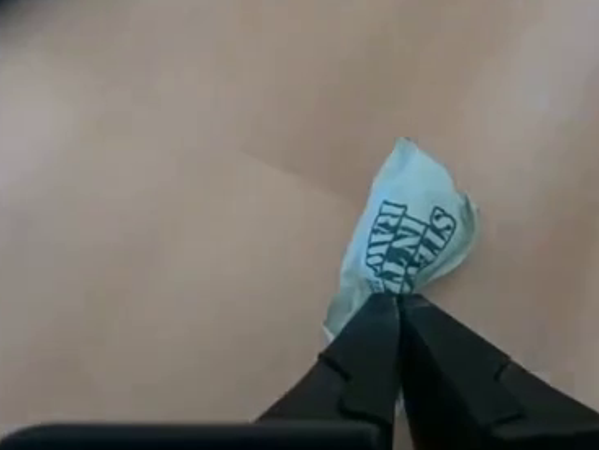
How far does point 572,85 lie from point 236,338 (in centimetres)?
10.5

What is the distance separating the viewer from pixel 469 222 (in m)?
0.111

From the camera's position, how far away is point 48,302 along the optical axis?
12.6 cm

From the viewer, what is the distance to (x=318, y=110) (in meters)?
0.139

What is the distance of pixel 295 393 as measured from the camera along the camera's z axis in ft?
0.214

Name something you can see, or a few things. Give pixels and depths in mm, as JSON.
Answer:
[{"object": "crumpled green-and-white Stevia packet", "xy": [407, 242], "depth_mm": 108}]

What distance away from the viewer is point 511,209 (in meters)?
0.119

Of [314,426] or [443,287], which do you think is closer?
[314,426]

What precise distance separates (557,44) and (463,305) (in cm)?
7.9

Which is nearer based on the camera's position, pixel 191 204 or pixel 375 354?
pixel 375 354

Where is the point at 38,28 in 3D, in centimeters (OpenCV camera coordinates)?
(-7.9, -6.0, 16.6)

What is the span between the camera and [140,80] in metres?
0.152

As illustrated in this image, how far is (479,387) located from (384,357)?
0.014m

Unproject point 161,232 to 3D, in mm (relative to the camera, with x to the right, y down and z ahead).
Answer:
(-33, 2, 129)

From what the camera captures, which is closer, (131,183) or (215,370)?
(215,370)

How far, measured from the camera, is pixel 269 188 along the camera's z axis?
13.0 cm

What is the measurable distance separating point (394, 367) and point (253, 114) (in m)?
0.088

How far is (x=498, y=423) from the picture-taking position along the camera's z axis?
0.185 ft
